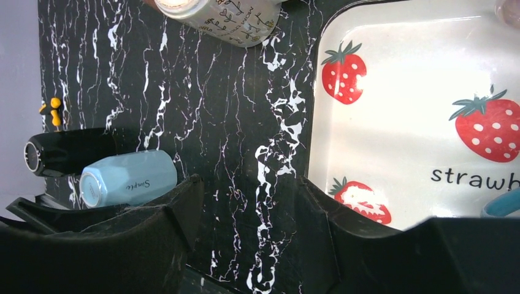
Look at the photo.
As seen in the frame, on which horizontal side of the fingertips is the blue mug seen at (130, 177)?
left
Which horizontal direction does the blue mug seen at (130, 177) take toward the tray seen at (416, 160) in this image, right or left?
right
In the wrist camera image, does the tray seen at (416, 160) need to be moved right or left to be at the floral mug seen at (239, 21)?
left
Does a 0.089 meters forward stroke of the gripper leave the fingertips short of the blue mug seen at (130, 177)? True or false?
true
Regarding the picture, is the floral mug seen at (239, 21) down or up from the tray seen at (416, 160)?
up
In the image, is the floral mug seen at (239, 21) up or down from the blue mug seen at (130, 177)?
up
